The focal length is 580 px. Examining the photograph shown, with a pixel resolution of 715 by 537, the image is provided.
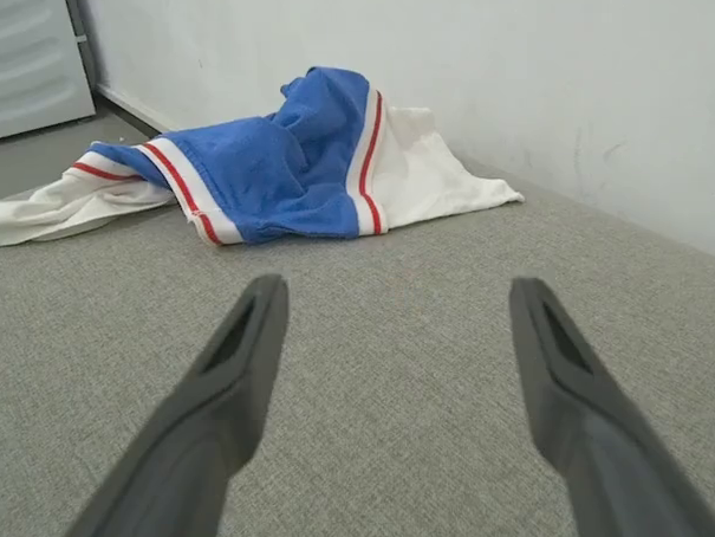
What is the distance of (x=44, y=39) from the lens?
5.012ft

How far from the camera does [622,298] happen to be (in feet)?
1.044

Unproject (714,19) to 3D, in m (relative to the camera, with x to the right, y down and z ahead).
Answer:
(0.277, -0.194, 0.430)

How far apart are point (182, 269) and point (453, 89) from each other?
43.7 centimetres

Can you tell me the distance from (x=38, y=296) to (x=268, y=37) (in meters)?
0.709

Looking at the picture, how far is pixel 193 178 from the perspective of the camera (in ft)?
1.297

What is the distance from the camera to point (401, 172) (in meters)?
0.455

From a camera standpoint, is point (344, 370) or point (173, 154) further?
point (173, 154)

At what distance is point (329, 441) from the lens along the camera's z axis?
0.244 meters

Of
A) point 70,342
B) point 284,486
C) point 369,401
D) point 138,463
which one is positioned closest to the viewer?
point 138,463

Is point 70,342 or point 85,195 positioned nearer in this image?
point 70,342

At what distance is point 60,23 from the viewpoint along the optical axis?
1.536 meters

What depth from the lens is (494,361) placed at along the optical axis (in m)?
0.274

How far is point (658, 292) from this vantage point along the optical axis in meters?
0.326

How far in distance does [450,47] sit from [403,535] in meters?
0.572

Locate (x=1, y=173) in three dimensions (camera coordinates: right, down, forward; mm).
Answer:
(-827, -223, 1417)

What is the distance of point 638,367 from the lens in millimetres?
268

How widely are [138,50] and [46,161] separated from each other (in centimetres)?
35.3

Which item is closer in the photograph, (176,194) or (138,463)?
(138,463)

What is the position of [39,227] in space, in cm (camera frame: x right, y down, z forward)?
(-21.3, -2.8, 40.9)

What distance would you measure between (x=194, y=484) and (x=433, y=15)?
666 mm

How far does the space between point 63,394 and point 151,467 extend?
239mm

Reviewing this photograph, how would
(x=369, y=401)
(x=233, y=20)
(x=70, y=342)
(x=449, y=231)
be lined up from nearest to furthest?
(x=369, y=401)
(x=70, y=342)
(x=449, y=231)
(x=233, y=20)
